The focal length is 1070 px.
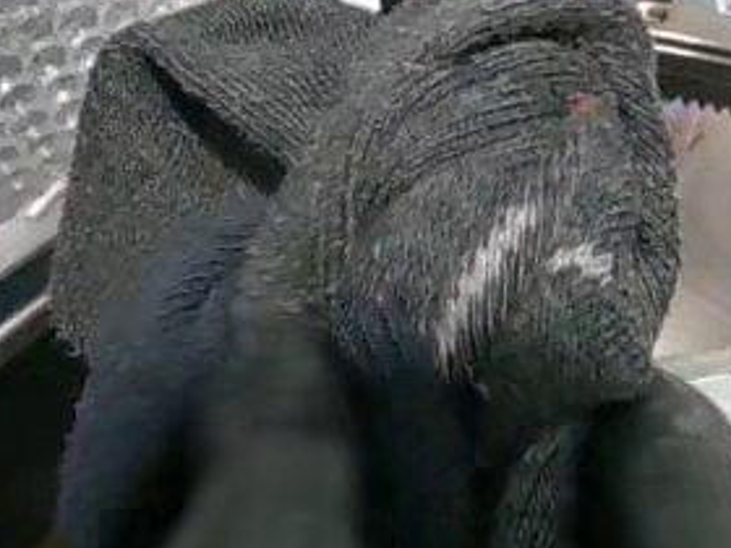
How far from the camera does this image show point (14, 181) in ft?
0.721

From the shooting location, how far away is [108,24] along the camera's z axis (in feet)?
0.665

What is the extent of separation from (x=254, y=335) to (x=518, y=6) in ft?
0.132

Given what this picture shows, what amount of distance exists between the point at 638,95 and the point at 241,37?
0.050 meters

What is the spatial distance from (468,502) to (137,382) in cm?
3.2

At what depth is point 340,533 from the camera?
6.7 cm

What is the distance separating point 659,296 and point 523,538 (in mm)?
25

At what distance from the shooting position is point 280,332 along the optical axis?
0.085 m

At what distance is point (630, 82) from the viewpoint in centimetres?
10.1

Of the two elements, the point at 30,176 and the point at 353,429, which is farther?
the point at 30,176

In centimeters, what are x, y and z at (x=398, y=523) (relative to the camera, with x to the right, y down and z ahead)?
(0.2, 1.8, 7.8)

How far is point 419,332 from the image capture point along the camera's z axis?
82 millimetres

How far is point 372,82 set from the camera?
9.5 centimetres

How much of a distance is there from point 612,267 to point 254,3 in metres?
0.066

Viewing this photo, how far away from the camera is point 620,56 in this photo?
0.102 m

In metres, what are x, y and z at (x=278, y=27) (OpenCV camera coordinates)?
(-0.011, -0.030, 0.128)

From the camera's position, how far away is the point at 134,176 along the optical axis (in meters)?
0.133

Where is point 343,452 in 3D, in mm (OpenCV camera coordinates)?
(-2, 12, 73)
